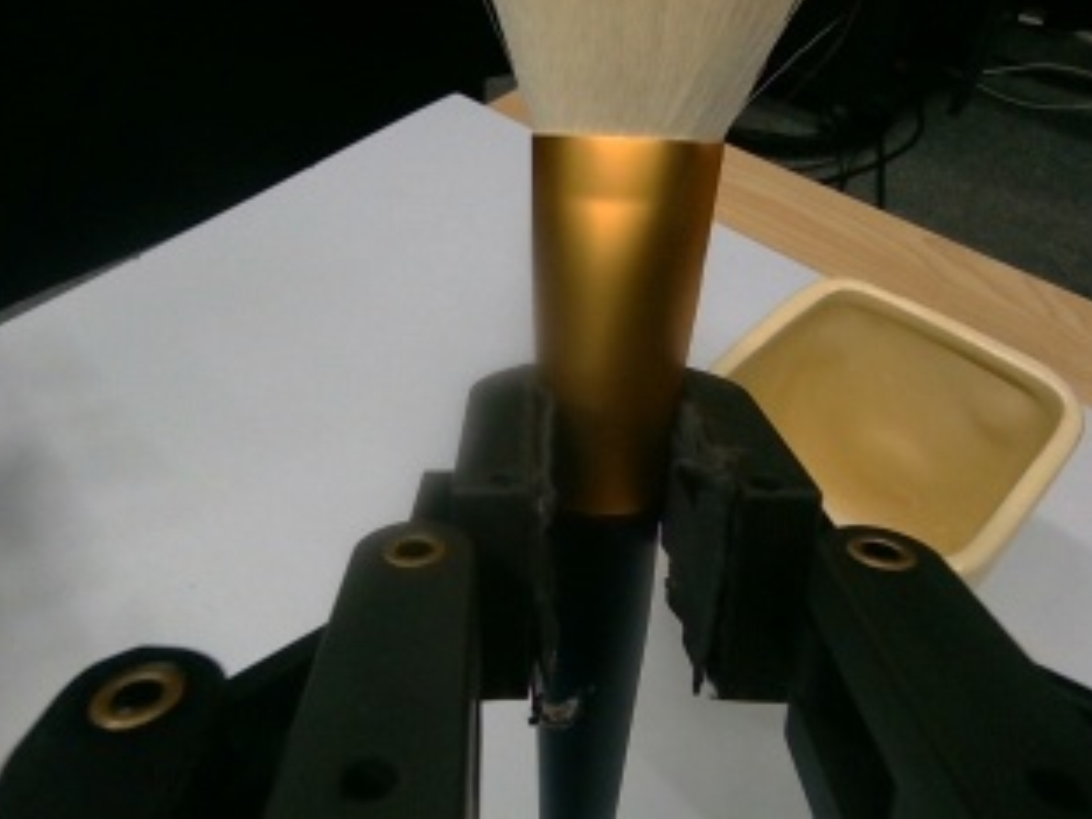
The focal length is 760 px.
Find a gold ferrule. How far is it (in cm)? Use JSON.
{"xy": [624, 187], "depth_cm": 7.0}
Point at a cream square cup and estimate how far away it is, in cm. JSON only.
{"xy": [929, 421], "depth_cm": 24.0}
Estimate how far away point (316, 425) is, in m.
0.354
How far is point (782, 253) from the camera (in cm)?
43.9
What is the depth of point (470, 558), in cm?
6.6
